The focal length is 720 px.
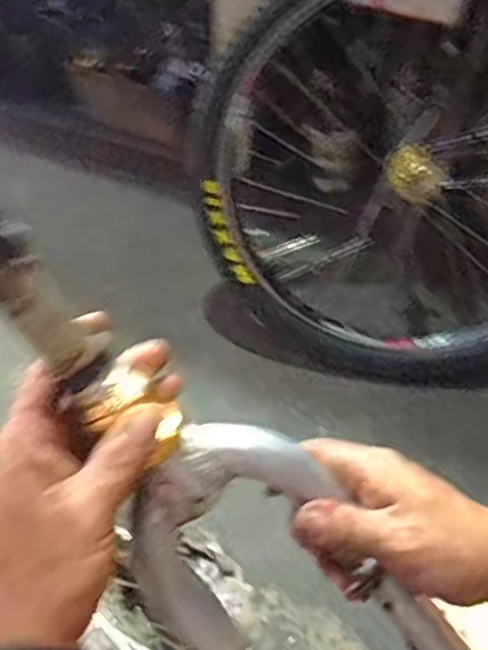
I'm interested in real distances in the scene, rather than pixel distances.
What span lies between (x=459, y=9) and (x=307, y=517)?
33.14 inches

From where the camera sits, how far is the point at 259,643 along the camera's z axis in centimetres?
94.7

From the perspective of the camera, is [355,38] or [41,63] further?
[41,63]

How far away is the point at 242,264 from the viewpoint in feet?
3.696

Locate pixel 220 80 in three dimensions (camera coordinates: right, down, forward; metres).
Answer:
(-0.034, -0.353, 1.015)

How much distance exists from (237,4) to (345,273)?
1.559 ft

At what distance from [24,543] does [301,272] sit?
857 mm

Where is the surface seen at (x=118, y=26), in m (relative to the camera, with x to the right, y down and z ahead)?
(-0.244, -0.579, 1.354)

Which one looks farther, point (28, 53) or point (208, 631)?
point (28, 53)

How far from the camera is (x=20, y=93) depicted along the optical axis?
4.937 feet

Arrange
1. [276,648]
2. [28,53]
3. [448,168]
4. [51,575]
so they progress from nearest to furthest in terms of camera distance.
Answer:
[51,575]
[276,648]
[448,168]
[28,53]

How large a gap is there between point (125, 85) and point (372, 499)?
1092 mm

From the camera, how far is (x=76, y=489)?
1.166 ft

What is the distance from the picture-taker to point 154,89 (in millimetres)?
1304

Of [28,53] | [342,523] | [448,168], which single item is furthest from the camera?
[28,53]

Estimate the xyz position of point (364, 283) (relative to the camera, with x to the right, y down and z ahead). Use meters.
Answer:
(0.195, -0.070, 1.167)

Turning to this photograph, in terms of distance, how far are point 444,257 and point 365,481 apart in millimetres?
772

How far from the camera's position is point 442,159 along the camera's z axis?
105.4 cm

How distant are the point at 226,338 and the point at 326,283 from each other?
0.663ft

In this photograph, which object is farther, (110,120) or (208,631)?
(110,120)

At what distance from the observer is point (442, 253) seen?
3.746ft

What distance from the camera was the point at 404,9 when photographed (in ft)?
3.417

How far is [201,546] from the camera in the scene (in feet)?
3.298
